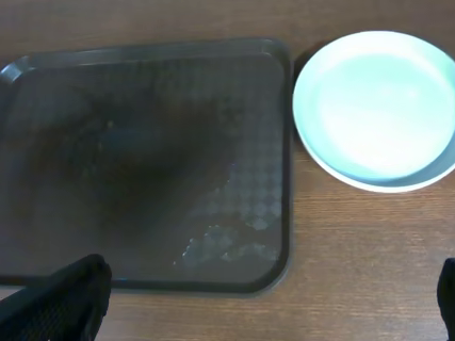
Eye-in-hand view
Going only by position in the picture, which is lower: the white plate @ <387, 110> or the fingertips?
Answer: The fingertips are lower in the picture.
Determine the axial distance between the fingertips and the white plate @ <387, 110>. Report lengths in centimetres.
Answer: Around 29.9 centimetres forward.
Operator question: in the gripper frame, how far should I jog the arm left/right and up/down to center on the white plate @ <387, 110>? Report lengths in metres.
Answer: It's 0.127 metres to the right and 0.051 metres down.
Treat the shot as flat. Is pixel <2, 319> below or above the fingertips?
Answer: Pixel <2, 319> appears below the fingertips in the shot.
